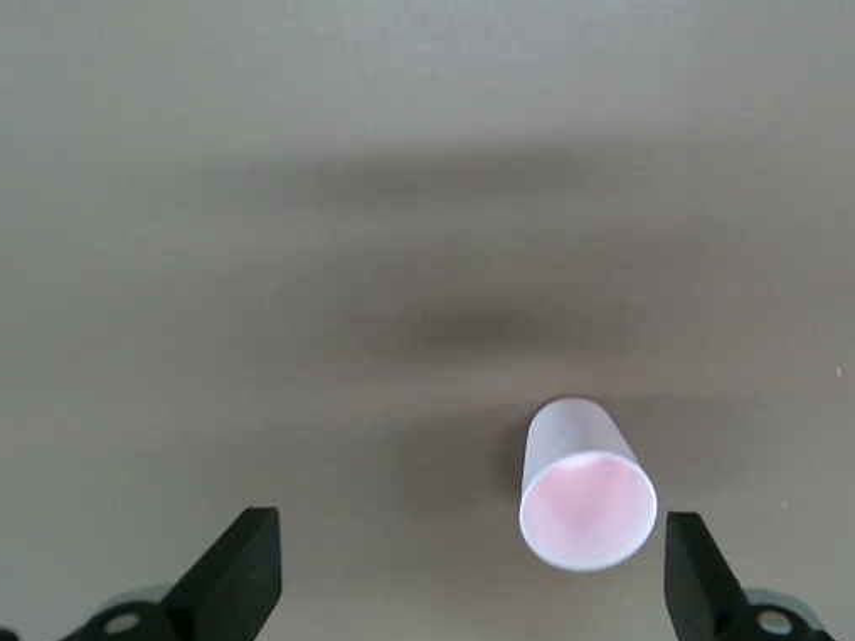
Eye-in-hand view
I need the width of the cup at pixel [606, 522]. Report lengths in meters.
I'd estimate 0.072 meters.
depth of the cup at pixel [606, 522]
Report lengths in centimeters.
Close to 38.2 centimeters.
